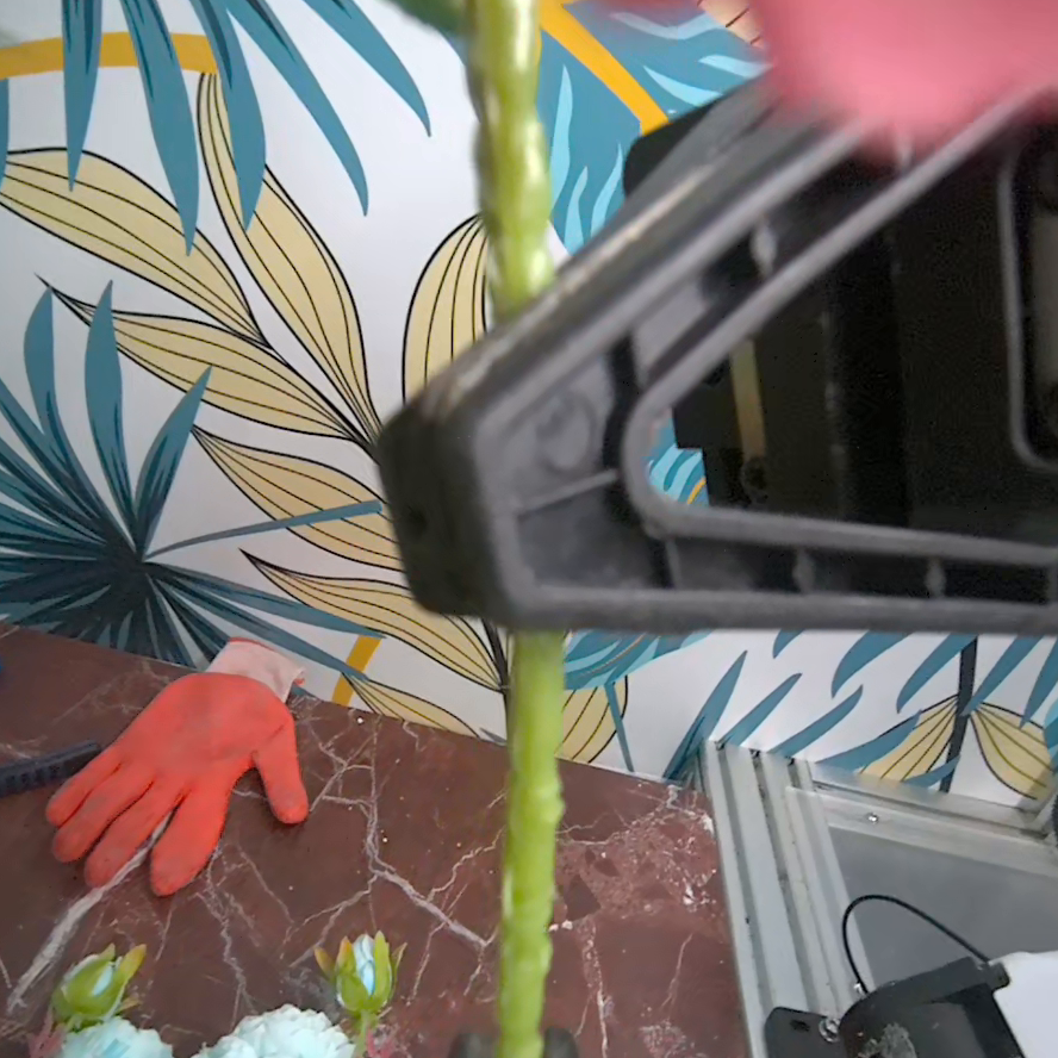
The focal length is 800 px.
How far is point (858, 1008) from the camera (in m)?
0.343
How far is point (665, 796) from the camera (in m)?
0.605
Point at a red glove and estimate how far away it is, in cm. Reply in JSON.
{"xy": [210, 730], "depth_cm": 53.8}
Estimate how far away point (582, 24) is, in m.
0.416
